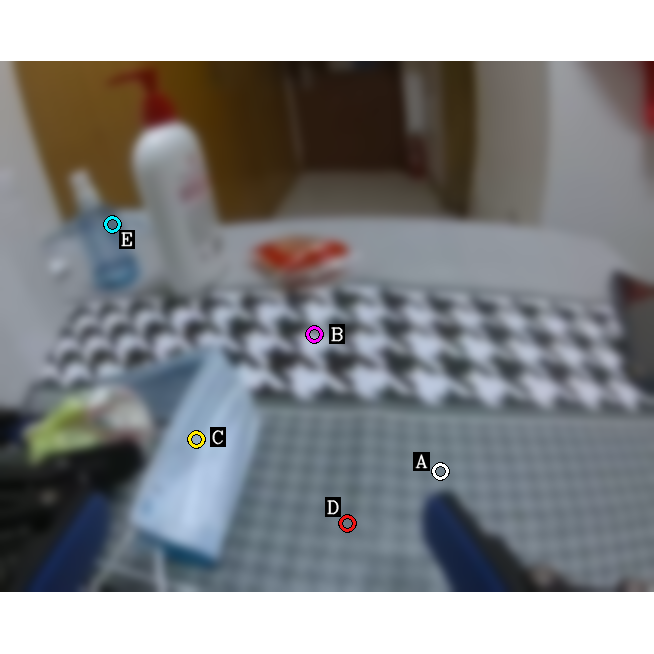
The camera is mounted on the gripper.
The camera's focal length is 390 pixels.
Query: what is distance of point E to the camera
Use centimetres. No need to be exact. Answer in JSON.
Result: {"result_cm": 32}
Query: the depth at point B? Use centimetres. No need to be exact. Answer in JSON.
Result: {"result_cm": 26}
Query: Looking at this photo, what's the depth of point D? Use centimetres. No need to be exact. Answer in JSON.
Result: {"result_cm": 15}
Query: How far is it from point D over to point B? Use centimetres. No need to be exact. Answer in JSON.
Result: {"result_cm": 14}
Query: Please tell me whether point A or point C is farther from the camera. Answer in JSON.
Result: {"result": "point A"}
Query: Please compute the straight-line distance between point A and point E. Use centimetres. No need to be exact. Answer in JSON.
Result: {"result_cm": 35}
